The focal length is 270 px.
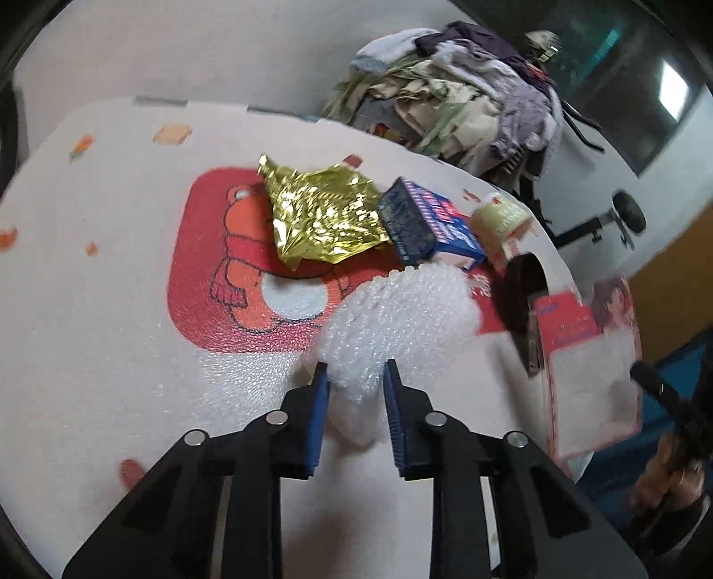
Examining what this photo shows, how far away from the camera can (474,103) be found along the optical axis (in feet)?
1.91

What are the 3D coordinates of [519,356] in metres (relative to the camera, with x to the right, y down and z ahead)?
(0.177, 0.065, 0.250)

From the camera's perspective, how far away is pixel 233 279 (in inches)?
6.52

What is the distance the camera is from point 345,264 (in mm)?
213

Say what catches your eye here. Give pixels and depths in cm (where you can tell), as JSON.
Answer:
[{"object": "table", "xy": [112, 312]}, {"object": "white foam net sleeve", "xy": [397, 321]}, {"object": "gold foil wrapper", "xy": [321, 214], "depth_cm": 19.4}, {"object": "paper cup", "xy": [499, 223], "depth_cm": 26.6}, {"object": "blue carton", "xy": [428, 223], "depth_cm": 21.1}]

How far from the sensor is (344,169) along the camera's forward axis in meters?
0.24

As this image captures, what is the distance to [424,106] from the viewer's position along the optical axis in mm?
617

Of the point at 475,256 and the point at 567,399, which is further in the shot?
the point at 475,256

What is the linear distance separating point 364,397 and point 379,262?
0.442 feet

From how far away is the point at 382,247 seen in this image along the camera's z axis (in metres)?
0.24

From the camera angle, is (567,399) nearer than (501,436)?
Yes

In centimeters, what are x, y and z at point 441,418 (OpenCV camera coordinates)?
(2.7, 3.9, 7.7)

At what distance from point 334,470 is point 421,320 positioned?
0.10 m

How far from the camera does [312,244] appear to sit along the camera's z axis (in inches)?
7.07

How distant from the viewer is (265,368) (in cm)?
14.7

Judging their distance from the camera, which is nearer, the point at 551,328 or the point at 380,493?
the point at 380,493

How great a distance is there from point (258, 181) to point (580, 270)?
1.48m

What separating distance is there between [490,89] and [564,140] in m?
0.82
